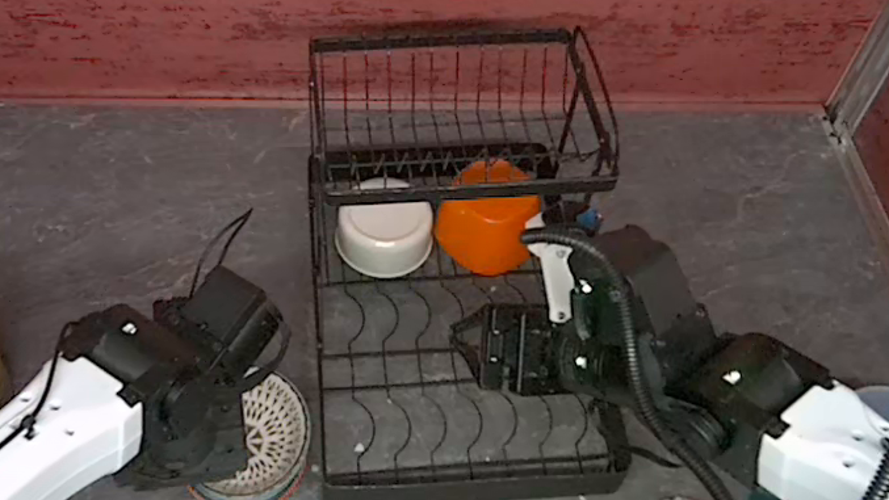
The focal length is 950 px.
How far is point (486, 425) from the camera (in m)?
0.933
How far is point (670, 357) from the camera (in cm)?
60.4
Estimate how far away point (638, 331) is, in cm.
60.2
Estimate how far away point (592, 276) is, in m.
0.616
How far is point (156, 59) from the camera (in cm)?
121.3
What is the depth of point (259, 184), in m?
1.163
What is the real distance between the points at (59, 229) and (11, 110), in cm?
22.0
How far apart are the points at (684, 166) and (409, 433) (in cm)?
51.8
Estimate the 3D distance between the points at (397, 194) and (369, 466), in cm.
28.0
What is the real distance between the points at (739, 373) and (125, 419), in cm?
36.4
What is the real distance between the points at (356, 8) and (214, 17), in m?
0.175
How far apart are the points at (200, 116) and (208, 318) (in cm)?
62.1
